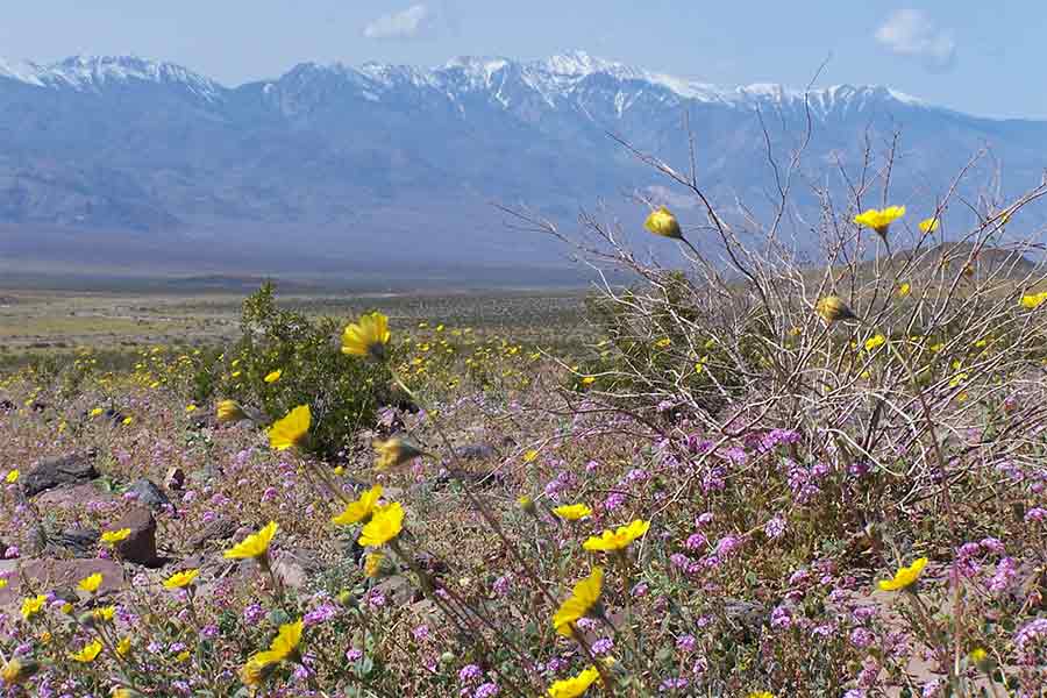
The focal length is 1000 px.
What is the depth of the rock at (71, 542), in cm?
501.2
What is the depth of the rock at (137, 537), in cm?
469.5
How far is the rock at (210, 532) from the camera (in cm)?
507.0
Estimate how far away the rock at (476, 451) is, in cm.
612.9
